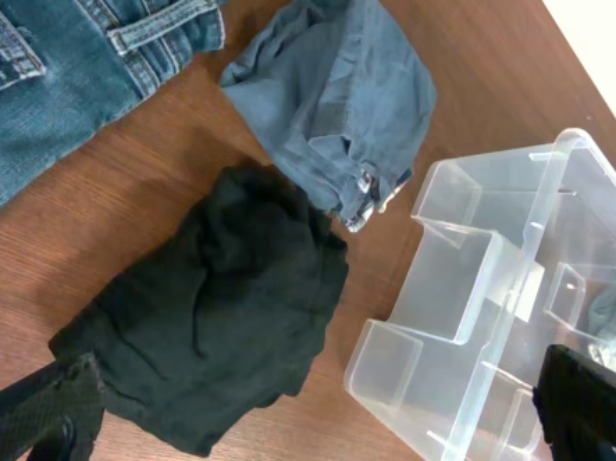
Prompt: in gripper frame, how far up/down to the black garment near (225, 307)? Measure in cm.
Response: down: 9.7

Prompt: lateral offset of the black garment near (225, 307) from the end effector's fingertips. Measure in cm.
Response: left: 5.8

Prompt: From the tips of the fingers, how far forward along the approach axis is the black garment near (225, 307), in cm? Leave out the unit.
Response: 14.6

